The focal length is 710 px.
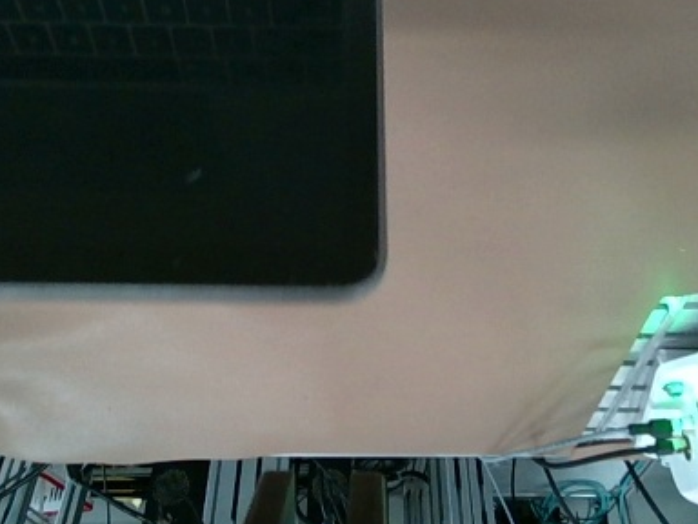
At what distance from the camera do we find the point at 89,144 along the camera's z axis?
16.7 cm

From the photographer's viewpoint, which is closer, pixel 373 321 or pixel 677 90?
pixel 677 90

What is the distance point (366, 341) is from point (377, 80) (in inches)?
14.59

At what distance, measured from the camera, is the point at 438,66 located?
0.344 m

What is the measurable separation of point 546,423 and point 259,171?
1.772ft

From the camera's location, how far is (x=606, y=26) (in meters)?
0.326

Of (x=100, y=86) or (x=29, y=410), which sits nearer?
(x=100, y=86)

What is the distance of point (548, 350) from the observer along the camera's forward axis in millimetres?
542

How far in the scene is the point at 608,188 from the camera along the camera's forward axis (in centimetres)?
40.7

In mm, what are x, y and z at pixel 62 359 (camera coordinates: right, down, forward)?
(-223, 76, 554)

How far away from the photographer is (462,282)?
478mm

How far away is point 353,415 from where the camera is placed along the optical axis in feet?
2.040

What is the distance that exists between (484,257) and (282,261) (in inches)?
12.96

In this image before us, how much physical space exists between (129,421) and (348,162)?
53.5 cm

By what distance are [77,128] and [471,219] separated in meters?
0.294

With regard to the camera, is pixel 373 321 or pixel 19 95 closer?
pixel 19 95

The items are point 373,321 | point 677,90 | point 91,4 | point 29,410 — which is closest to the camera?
point 91,4

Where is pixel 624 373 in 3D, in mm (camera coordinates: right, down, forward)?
(226, 92, 569)

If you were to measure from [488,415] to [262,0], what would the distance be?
1.627 ft

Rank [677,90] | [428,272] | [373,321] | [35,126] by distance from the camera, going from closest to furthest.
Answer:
[35,126] → [677,90] → [428,272] → [373,321]

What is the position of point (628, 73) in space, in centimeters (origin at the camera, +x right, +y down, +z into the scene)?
(13.9, -9.4, 34.5)

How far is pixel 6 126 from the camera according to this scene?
0.172 m

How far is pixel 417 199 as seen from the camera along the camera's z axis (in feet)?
1.363
